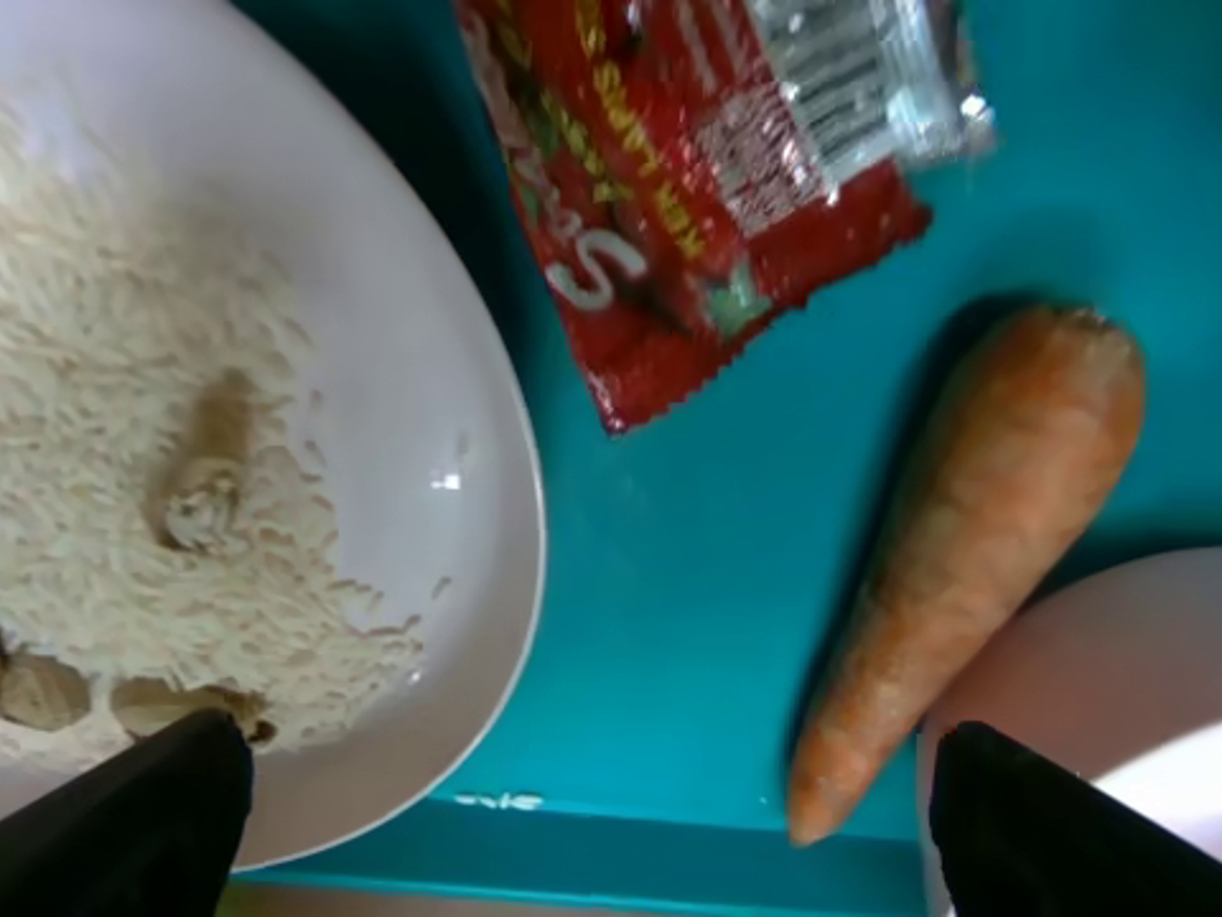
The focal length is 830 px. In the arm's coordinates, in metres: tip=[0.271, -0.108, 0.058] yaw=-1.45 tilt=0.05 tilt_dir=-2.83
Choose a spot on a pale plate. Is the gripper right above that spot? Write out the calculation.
Pale plate: pixel (390, 383)
Spot straight below the gripper: (587, 480)
Gap right in the image: about -0.033 m
Gap up in the image: about 0.021 m
Image right, in the arm's axes = (cos(yaw), sin(yaw)) = (cos(-1.45), sin(-1.45)) = (0.121, -0.993)
Image up, in the arm's axes = (-sin(yaw), cos(yaw)) = (0.993, 0.121)
Move = gap right * image right + gap up * image up = -0.033 * (0.121, -0.993) + 0.021 * (0.993, 0.121) = (0.017, 0.035) m
Target = tip + move = (0.271, -0.108) + (0.017, 0.035) = (0.288, -0.073) m
Length of the move = sqrt(0.017^2 + 0.035^2) = 0.039 m
Lined up (within 0.02 m)? 0.039 >= 0.02, so no
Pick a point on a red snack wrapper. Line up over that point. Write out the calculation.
Red snack wrapper: pixel (721, 177)
Spot straight below the gripper: (587, 480)
Gap right in the image: about 0.018 m
Gap up in the image: about 0.055 m
Image right, in the arm's axes = (cos(yaw), sin(yaw)) = (cos(-1.45), sin(-1.45)) = (0.121, -0.993)
Image up, in the arm's axes = (-sin(yaw), cos(yaw)) = (0.993, 0.121)
Move = gap right * image right + gap up * image up = 0.018 * (0.121, -0.993) + 0.055 * (0.993, 0.121) = (0.057, -0.011) m
Target = tip + move = (0.271, -0.108) + (0.057, -0.011) = (0.328, -0.119) m
Length of the move = sqrt(0.057^2 + (-0.011)^2) = 0.058 m
Lined up already (within 0.02 m)? 0.058 >= 0.02, so no
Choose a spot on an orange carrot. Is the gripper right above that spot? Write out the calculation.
Orange carrot: pixel (986, 561)
Spot straight below the gripper: (587, 480)
Gap right in the image: about 0.062 m
Gap up in the image: about 0.002 m
Image right, in the arm's axes = (cos(yaw), sin(yaw)) = (cos(-1.45), sin(-1.45)) = (0.121, -0.993)
Image up, in the arm's axes = (-sin(yaw), cos(yaw)) = (0.993, 0.121)
Move = gap right * image right + gap up * image up = 0.062 * (0.121, -0.993) + 0.002 * (0.993, 0.121) = (0.009, -0.061) m
Target = tip + move = (0.271, -0.108) + (0.009, -0.061) = (0.280, -0.169) m
Length of the move = sqrt(0.009^2 + (-0.061)^2) = 0.062 m
Lined up (within 0.02 m)? 0.062 >= 0.02, so no
